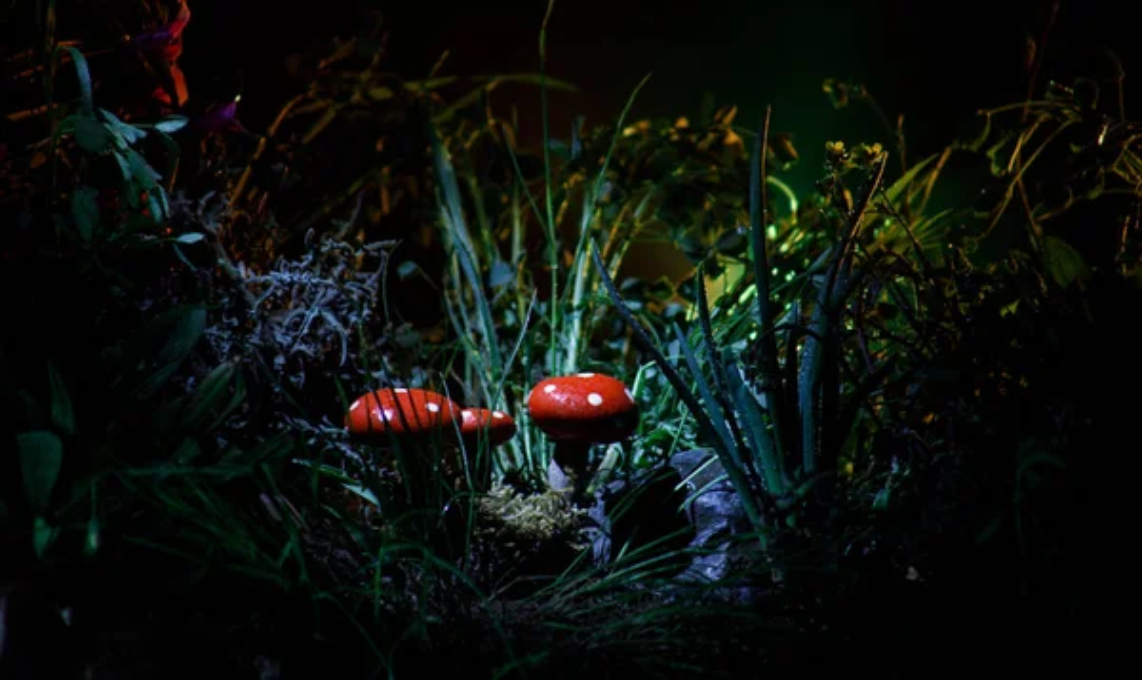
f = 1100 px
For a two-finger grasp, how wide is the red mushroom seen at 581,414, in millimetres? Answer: About 75 millimetres across.
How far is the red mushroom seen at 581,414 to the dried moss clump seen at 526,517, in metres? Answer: 0.081 metres or so.
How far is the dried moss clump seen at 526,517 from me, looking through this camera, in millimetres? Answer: Maybe 763 millimetres.
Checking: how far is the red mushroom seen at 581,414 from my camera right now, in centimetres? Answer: About 77.7 centimetres.
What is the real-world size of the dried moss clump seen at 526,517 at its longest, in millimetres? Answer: Around 72 millimetres long.
